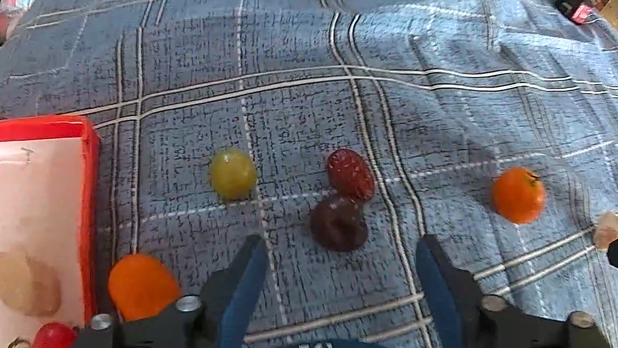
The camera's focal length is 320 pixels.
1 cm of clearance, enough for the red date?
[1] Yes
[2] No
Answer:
2
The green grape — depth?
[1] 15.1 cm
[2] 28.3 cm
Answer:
1
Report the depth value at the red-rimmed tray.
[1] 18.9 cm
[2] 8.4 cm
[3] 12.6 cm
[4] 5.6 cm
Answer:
3
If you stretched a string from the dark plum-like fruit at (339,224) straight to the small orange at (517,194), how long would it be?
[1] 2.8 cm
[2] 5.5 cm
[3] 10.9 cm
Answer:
3
